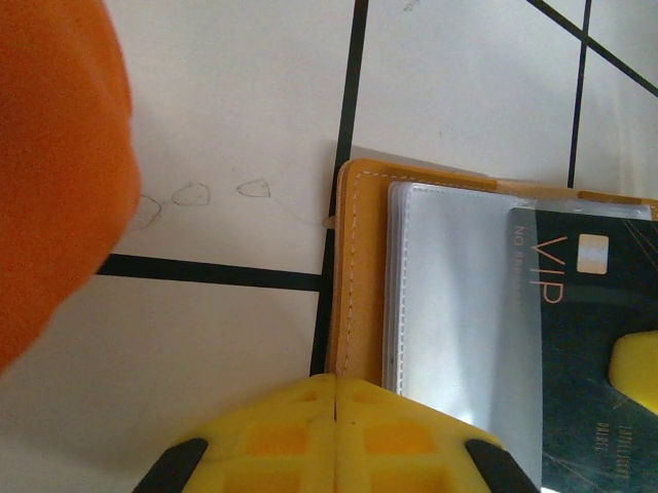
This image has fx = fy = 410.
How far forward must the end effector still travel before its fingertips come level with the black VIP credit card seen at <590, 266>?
3.3 cm.
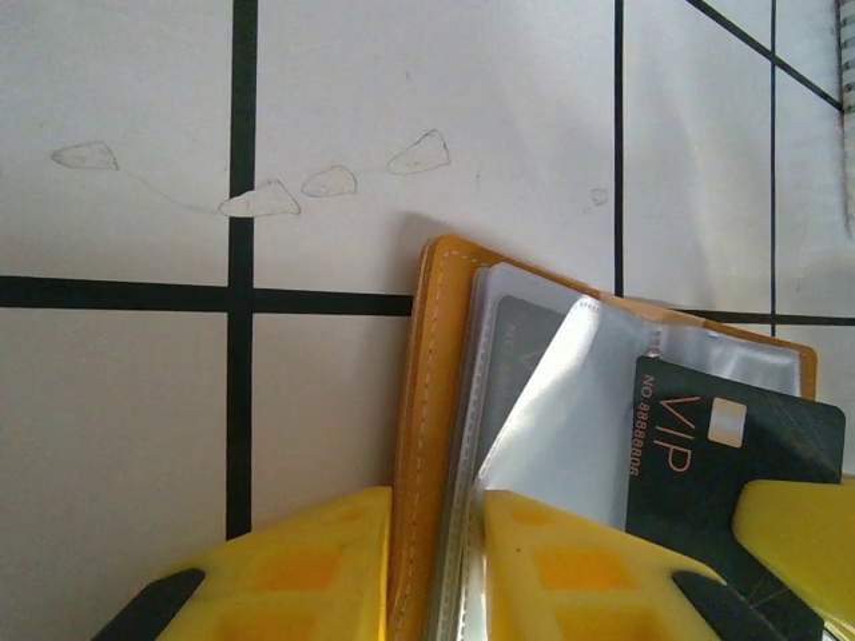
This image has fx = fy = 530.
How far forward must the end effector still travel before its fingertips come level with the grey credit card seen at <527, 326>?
2.1 cm.
